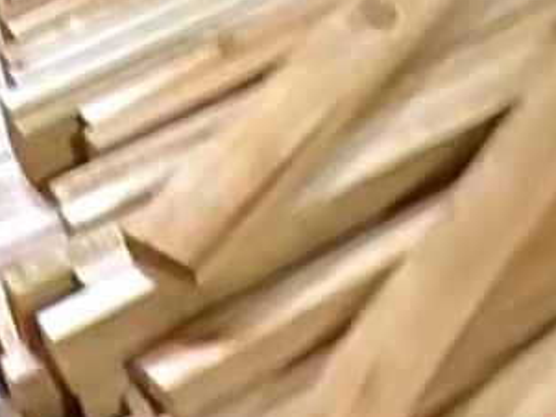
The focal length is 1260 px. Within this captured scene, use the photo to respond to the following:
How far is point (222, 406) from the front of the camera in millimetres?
639

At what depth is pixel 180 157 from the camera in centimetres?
71.5

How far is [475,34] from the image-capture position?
2.557ft

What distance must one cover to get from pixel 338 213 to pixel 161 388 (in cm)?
14.7

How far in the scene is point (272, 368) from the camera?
2.132ft

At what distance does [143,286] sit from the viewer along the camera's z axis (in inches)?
26.09

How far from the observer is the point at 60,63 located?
30.98 inches

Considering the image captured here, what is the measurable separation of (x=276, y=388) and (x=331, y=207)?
0.113m

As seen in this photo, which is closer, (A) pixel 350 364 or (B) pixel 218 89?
(A) pixel 350 364

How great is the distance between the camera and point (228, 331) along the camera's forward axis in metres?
0.662

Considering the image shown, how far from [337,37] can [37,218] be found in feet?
0.684

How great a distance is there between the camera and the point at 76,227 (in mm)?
701

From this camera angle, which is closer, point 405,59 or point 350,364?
point 350,364

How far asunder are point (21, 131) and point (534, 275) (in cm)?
31.2

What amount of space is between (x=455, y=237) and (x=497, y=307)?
0.170 feet

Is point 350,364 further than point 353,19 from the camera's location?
No

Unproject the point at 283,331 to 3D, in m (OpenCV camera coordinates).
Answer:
(0.003, 0.063, 0.655)

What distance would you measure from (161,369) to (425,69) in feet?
0.819

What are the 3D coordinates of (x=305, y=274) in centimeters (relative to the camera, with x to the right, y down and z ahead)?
(1.5, 3.6, 69.0)

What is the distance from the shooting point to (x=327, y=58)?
740 millimetres

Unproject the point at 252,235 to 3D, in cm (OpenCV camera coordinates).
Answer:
(-1.3, 1.4, 67.5)
